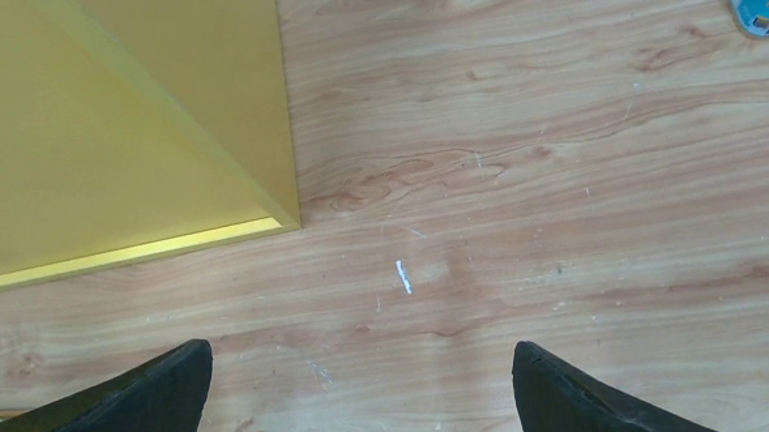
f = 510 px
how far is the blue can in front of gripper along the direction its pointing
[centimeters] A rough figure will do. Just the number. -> 28
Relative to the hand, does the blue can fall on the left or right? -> right
